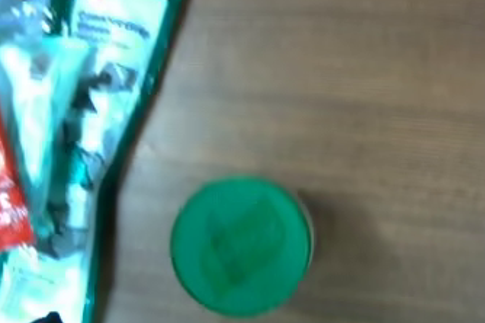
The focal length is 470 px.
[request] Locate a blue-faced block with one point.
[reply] I can't answer that: there isn't a blue-faced block in the photo.
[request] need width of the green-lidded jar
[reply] Roughly 6.5 cm.
